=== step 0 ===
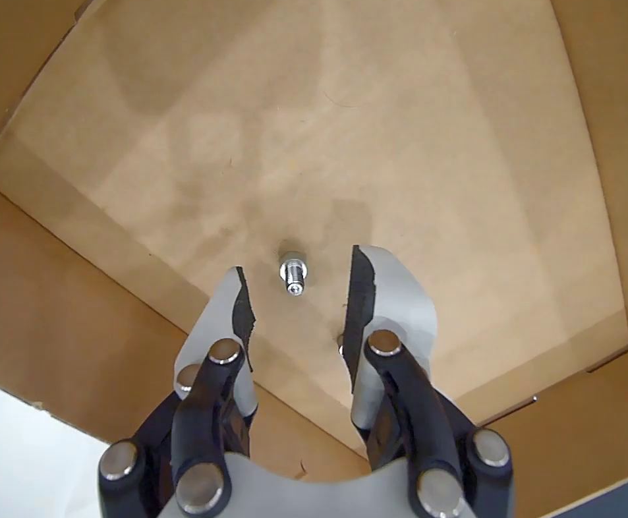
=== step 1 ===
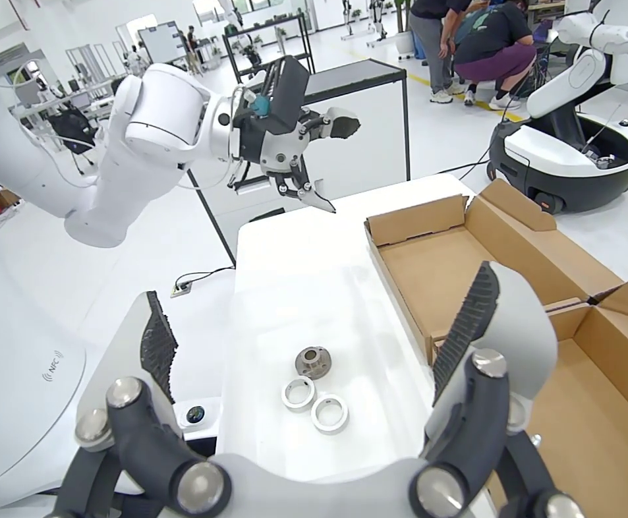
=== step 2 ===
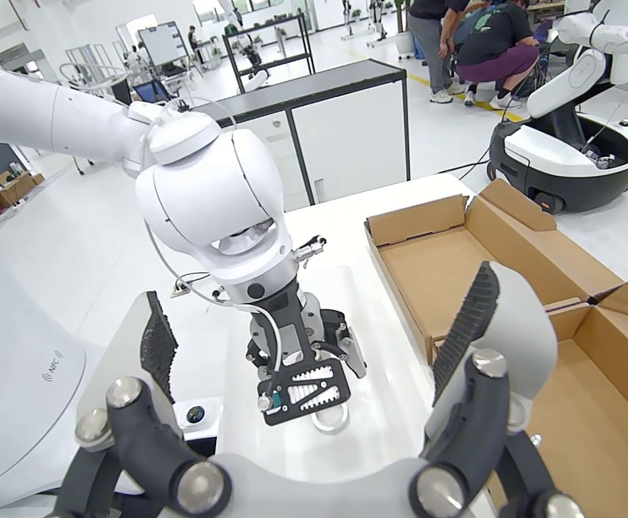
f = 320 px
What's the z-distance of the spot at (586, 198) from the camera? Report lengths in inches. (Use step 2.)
59.5 inches
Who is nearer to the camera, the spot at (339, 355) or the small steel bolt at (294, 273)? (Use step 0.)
the small steel bolt at (294, 273)
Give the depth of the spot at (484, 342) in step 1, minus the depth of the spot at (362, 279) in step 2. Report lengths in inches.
-20.8 inches
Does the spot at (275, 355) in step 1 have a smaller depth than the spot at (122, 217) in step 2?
yep
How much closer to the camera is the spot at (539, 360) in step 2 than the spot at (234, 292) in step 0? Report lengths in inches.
1.2 inches
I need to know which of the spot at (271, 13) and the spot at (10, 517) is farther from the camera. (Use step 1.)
the spot at (271, 13)
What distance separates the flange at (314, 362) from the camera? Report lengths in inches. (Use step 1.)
18.2 inches
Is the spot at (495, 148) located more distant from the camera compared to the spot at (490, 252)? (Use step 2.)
yep
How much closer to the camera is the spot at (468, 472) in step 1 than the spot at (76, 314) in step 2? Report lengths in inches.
70.5 inches
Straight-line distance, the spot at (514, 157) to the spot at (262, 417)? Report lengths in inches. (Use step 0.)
6.8 inches
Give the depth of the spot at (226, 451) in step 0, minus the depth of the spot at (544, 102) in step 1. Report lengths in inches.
-59.9 inches
